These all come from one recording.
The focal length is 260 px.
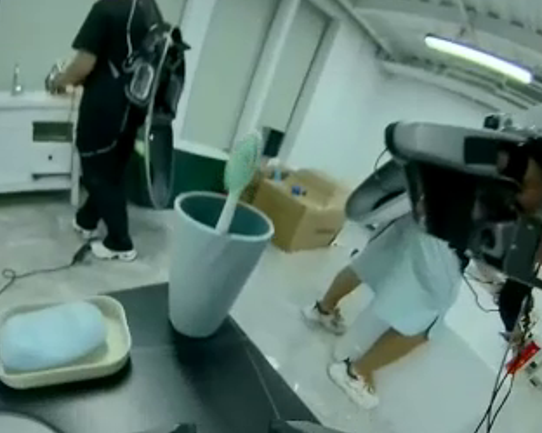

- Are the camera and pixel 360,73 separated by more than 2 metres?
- Yes.
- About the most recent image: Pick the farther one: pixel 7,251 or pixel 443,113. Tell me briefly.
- Looks like pixel 443,113.
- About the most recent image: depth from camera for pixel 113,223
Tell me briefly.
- Depth: 1.33 metres.
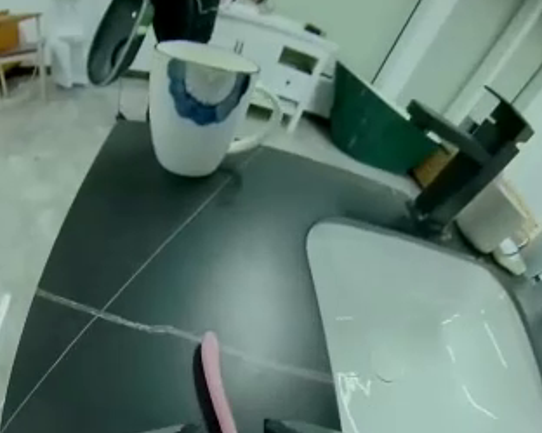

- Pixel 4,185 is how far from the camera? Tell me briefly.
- Estimated at 0.97 metres.
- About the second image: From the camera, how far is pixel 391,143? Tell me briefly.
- 2.45 metres, roughly.
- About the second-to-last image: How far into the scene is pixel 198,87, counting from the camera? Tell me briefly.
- Close to 2.75 metres.
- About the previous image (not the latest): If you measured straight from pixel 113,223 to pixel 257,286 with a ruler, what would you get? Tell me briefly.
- 1.00 metres or so.
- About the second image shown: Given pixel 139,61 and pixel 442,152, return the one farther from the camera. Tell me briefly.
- Pixel 442,152 is the more distant one.
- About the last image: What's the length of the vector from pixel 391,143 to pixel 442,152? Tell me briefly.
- Around 0.63 metres, point to point.
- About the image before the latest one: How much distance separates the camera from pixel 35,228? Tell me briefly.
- Somewhere near 1.36 metres.
